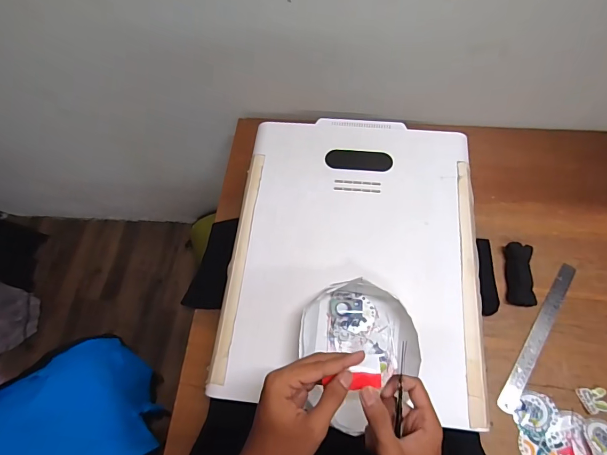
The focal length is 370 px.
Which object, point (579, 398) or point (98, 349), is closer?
point (579, 398)

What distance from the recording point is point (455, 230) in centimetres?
60.8

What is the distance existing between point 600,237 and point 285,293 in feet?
2.228

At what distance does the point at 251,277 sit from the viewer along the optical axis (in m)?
0.599

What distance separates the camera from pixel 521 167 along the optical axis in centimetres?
87.4

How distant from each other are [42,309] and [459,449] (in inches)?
67.05

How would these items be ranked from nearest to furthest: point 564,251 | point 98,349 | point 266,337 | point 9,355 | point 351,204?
point 266,337 < point 351,204 < point 564,251 < point 98,349 < point 9,355

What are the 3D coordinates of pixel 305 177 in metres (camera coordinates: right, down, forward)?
(0.003, -0.091, 0.671)

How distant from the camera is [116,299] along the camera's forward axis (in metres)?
1.594

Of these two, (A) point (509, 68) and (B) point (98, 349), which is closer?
(A) point (509, 68)

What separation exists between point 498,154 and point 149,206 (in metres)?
1.465

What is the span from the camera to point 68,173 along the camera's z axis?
1677 millimetres

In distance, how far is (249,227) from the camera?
636 mm

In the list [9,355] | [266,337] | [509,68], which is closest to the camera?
[266,337]

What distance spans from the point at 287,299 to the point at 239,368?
123 mm

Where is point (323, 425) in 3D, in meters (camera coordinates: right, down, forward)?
(0.019, 0.187, 0.345)

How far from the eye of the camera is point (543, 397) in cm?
64.9

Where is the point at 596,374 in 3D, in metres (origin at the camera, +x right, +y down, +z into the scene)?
(0.531, 0.267, 0.664)

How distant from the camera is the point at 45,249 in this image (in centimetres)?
173.9

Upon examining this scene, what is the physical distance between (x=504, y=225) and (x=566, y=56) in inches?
16.32

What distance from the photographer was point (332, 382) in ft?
1.210

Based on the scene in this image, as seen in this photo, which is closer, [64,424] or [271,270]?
[271,270]

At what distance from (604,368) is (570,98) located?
1.957 ft
